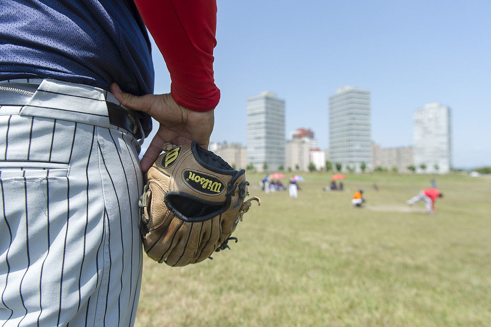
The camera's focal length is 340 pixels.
Find the depth of the baseball glove. Give it in metres. Roughly is fine. Reply in plain English.
Answer: About 0.60 m from the camera.
What's the distance from my viewpoint to pixel (106, 51), in metres? Roughly is fine. Reply in plain English.
Answer: Estimated at 0.55 m.
depth from camera for pixel (105, 73)
Give it in metres. Roughly is fine. Reply in plain English.
Answer: It's roughly 0.57 m from the lens.
What distance separates pixel (76, 240) from the camera, in metres? Roughly is fine. Reply in plain English.
Answer: Around 0.49 m.
So how far is pixel (76, 240) from the baseball glove at (191, 204), in metres? Roughly is fine. Reply in plain English.
Answer: Approximately 0.19 m.
Let me check the distance from pixel (106, 51) to pixel (105, 73). Give it in metres. Roughly is fine. Reply in plain English.
Answer: Somewhere around 0.04 m.
